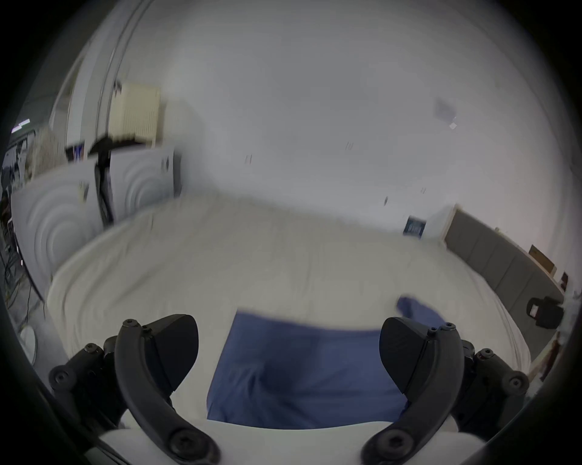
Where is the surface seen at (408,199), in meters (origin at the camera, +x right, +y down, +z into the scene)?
(0.837, -0.246, 1.035)

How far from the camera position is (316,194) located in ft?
3.723

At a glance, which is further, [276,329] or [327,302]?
[327,302]

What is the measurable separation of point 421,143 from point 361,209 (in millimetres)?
666

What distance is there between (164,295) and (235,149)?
1.051 meters

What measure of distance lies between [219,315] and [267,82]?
50.94 inches

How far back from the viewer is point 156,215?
2.316ft

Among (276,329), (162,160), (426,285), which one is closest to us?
(276,329)

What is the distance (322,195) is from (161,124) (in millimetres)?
1549

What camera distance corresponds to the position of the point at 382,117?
0.845 m

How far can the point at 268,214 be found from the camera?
0.957 m

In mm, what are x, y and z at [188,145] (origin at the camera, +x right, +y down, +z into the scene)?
(-823, -705, 1109)

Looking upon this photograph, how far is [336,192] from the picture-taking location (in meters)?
1.107

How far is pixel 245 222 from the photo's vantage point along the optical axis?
802mm

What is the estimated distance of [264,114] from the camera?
3.136ft

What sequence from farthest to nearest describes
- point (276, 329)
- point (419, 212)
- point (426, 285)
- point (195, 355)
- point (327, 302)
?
1. point (419, 212)
2. point (426, 285)
3. point (327, 302)
4. point (276, 329)
5. point (195, 355)

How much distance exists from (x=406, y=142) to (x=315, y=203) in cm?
77.7

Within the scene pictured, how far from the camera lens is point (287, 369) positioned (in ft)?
0.881

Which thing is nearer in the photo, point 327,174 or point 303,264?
point 303,264

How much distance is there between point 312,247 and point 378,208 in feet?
2.306

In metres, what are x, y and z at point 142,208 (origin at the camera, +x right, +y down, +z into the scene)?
(-0.981, -0.163, 0.857)

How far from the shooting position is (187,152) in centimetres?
113.4

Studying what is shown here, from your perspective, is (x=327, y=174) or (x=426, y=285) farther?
(x=327, y=174)
